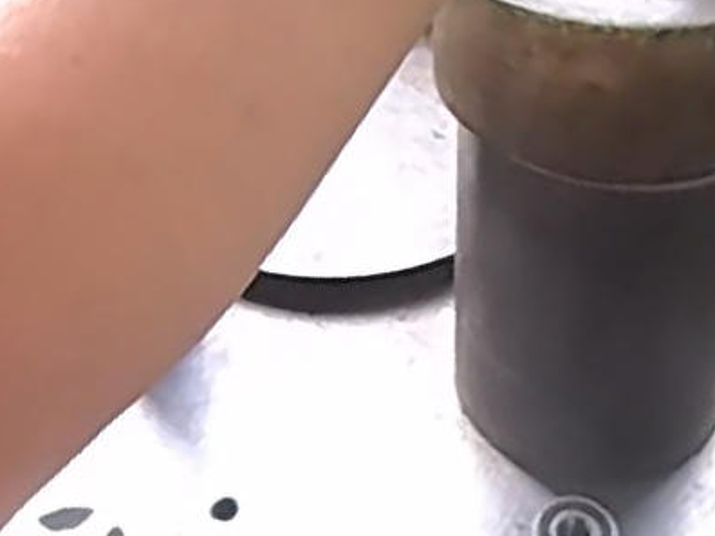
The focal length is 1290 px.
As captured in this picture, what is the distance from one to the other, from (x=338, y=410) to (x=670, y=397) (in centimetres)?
17.0

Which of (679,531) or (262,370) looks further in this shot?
(262,370)

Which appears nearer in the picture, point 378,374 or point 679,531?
point 679,531

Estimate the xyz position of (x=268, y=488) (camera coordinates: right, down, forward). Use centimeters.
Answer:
(-4.4, 10.7, 62.3)

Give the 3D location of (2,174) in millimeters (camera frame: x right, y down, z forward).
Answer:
(-64, -17, 230)

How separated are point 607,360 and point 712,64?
0.473 ft

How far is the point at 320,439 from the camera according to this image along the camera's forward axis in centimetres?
64.6

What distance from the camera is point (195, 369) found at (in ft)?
2.207

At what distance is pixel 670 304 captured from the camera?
523 millimetres

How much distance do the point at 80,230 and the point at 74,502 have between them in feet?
1.250

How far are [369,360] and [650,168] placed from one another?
236 mm

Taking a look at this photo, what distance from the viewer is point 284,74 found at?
0.272m

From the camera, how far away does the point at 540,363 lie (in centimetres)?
56.0

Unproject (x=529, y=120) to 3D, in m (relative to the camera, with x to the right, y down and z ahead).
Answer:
(0.063, -0.054, 0.478)

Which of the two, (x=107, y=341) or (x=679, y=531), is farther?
(x=679, y=531)

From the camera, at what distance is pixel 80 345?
9.72 inches

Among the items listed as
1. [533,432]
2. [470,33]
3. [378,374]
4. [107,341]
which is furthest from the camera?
[378,374]

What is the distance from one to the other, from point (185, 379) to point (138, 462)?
59 mm

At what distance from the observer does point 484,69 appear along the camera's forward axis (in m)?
0.478

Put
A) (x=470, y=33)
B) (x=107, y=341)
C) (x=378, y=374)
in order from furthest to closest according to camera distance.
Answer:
1. (x=378, y=374)
2. (x=470, y=33)
3. (x=107, y=341)

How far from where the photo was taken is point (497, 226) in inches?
21.12

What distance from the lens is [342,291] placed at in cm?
69.9

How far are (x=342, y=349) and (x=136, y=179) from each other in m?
0.439
